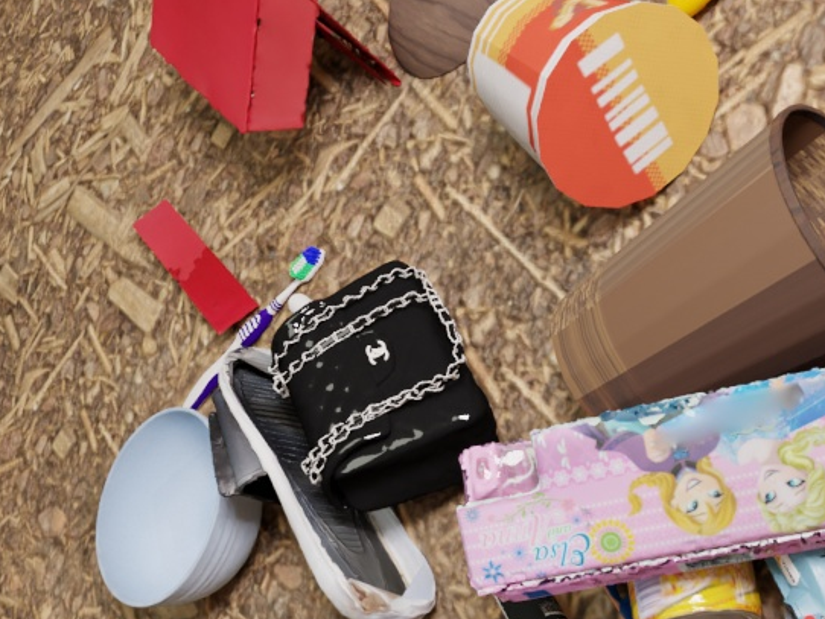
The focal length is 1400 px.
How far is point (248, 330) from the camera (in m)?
1.111
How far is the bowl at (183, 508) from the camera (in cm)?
105.3
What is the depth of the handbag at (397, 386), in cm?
90.6
